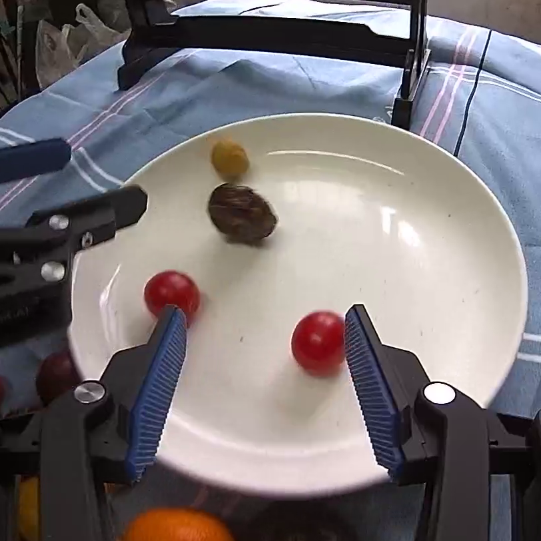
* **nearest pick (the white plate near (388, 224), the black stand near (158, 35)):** the white plate
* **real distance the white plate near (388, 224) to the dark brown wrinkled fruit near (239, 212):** 9.5 cm
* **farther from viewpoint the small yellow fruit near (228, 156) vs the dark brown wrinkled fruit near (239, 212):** the small yellow fruit
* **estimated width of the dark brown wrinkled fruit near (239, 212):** 4.3 cm
